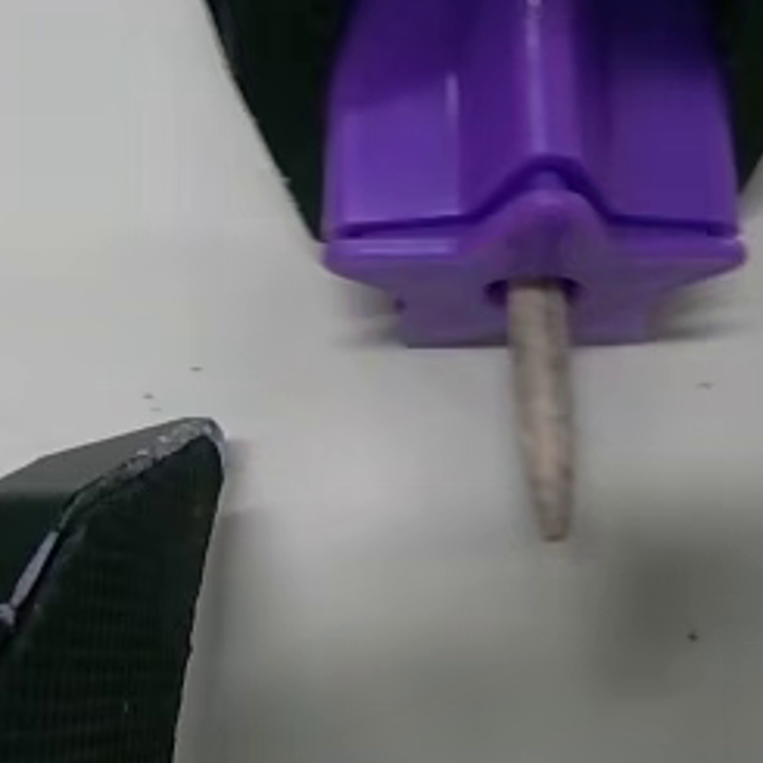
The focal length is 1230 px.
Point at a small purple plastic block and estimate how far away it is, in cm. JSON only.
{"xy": [527, 88], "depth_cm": 8.7}
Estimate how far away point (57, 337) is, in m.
0.11
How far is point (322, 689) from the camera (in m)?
0.11
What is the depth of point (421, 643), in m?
0.11
